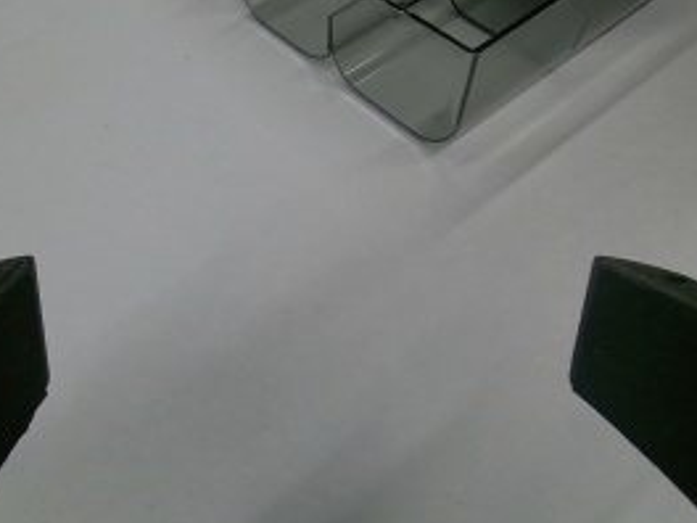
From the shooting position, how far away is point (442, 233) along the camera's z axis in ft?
0.616

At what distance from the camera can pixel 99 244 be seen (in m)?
0.183

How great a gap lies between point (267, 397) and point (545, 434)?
7.3 centimetres

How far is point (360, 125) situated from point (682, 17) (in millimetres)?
137

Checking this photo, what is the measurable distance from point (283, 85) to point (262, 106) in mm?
13

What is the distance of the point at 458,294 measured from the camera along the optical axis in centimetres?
17.6

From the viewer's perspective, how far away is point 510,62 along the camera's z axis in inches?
7.37

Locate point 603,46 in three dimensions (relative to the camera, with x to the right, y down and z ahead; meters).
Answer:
(0.096, -0.082, 0.236)

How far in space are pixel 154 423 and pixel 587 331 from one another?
0.365 ft

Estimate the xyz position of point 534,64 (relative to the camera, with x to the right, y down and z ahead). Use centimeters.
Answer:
(6.2, -6.7, 20.5)

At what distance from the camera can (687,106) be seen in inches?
8.61

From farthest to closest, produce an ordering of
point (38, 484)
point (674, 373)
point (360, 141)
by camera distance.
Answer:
point (360, 141) → point (38, 484) → point (674, 373)

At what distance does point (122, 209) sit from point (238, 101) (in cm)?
6.3

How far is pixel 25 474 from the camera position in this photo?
0.469 feet

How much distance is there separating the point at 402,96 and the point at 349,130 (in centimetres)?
2.2

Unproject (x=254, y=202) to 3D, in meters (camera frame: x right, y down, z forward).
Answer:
(-0.032, -0.020, 0.193)

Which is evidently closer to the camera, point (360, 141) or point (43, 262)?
point (43, 262)

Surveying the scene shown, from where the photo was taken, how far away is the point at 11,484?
0.463ft

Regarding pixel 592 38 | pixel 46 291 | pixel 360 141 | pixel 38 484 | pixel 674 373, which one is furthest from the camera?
pixel 592 38

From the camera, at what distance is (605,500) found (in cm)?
14.7

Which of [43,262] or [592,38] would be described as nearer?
[43,262]

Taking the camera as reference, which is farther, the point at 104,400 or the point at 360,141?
the point at 360,141

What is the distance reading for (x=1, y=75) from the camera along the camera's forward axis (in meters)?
0.226
